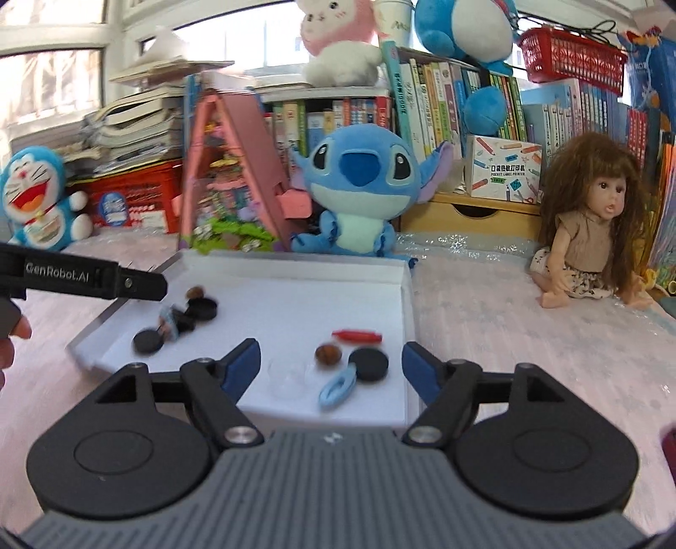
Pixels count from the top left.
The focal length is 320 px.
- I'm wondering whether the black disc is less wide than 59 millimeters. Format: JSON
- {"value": true}
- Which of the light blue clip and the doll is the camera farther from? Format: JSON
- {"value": "doll"}
